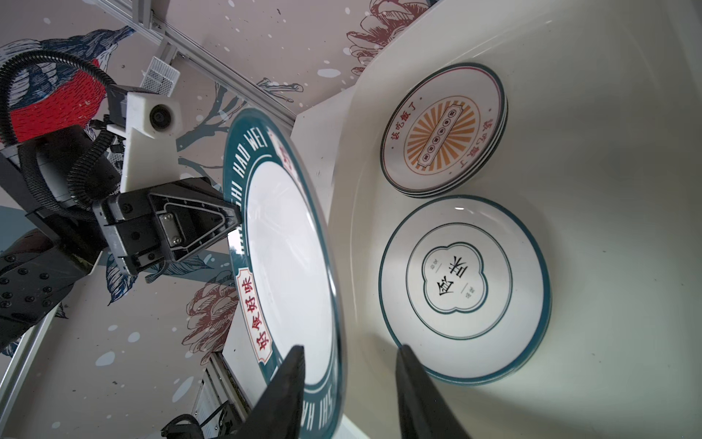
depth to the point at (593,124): 9.2 inches
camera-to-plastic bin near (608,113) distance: 9.0 inches
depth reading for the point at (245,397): 21.5 inches
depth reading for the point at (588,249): 8.4 inches
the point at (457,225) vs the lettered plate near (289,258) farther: The point at (457,225)
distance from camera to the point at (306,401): 5.8 inches
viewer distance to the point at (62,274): 9.2 inches
